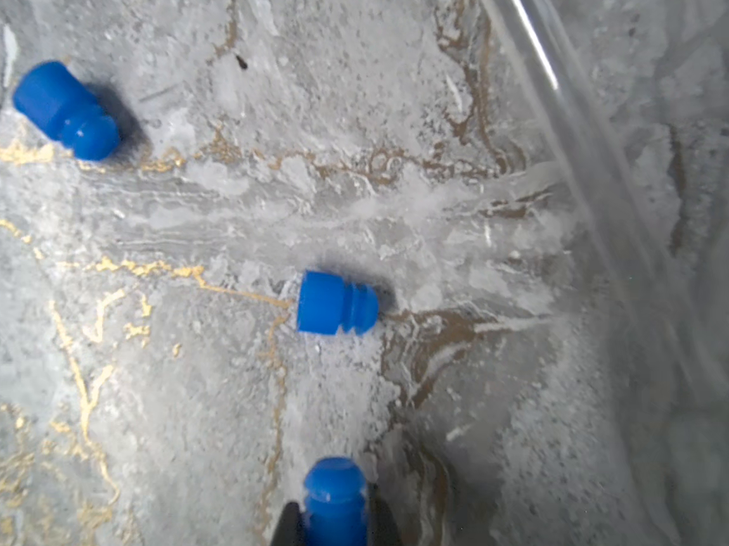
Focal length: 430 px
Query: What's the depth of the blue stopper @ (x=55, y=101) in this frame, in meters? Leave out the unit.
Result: 0.10
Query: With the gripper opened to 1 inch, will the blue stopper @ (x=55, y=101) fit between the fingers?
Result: Yes
